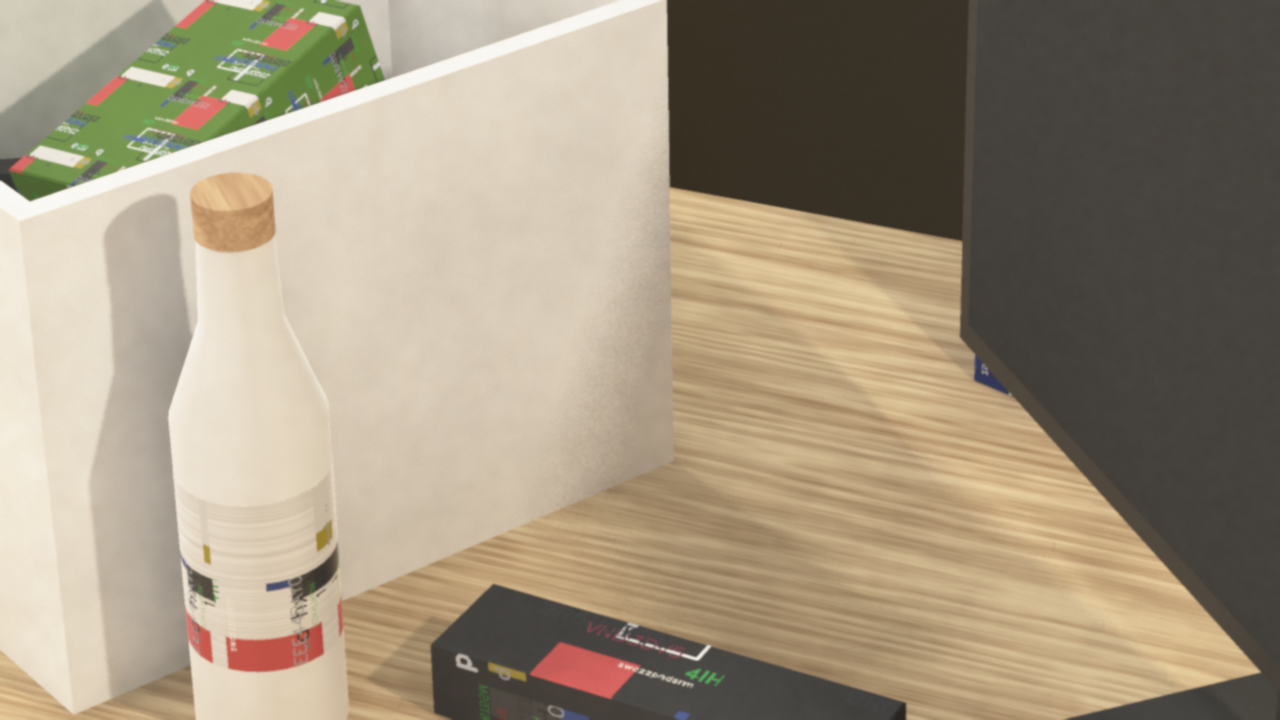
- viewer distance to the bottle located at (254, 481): 144cm.
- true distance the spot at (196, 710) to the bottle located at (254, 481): 12cm.
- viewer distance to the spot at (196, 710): 152cm.
